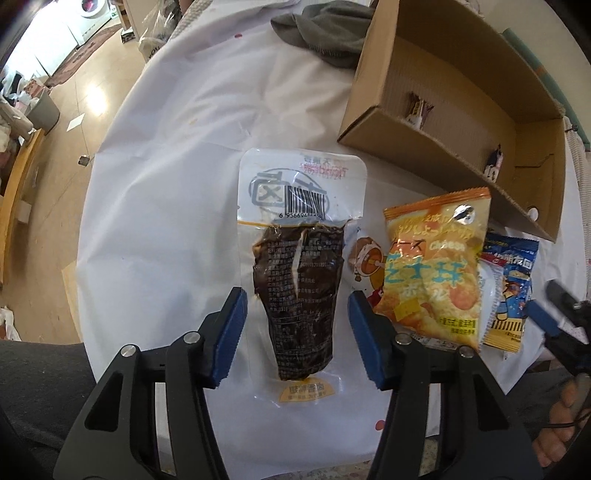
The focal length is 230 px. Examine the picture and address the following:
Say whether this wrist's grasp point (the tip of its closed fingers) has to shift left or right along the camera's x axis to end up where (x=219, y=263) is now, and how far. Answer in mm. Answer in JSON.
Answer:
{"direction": "left", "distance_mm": 55}

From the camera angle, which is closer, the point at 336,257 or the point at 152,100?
the point at 336,257

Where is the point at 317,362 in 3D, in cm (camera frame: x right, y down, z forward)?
(1.2, 7.2, 11.6)

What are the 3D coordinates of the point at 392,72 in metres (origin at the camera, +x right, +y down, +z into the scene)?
(0.105, -0.181, 0.185)

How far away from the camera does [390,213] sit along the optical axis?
0.544 ft

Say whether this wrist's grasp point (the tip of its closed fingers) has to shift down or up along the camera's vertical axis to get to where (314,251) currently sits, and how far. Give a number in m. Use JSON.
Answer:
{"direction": "up", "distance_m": 0.028}

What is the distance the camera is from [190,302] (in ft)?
0.477

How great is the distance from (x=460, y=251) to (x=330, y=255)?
0.272ft

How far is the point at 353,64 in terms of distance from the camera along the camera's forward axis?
0.679ft

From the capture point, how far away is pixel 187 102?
0.182 meters

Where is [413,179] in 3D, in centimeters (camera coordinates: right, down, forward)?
(11.3, -5.6, 19.5)

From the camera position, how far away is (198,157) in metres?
0.163

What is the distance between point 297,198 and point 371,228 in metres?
0.091

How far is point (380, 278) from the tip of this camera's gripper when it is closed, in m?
0.072

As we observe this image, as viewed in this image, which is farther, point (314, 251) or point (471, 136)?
point (471, 136)

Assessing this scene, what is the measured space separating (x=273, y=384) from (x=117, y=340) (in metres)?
0.119

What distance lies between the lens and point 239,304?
0.341 ft

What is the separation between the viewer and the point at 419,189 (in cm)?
19.3

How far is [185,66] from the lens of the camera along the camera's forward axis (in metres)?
0.184

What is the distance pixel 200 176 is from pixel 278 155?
77 millimetres

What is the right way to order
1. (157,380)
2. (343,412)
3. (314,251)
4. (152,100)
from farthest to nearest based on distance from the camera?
1. (152,100)
2. (343,412)
3. (314,251)
4. (157,380)

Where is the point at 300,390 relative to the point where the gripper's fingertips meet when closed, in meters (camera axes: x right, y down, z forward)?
(0.003, 0.073, 0.003)

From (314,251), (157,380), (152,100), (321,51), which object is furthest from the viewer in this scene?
(321,51)

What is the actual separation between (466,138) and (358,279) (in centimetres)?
22.2

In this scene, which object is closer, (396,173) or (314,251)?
(314,251)

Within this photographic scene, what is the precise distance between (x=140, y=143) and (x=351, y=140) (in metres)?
0.202

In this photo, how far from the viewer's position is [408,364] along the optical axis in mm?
61
